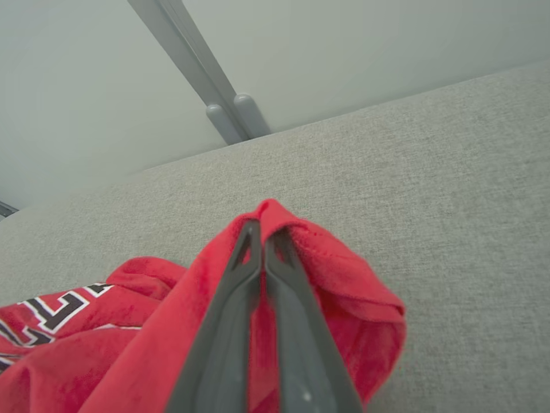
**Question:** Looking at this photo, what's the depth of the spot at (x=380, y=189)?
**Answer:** 0.209 metres

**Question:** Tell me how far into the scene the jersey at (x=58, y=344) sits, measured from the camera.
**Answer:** 0.128 metres

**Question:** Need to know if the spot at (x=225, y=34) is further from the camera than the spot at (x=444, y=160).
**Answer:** yes

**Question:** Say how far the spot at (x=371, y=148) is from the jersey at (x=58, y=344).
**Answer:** 0.243 metres

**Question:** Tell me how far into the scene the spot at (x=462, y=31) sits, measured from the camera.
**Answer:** 0.435 metres

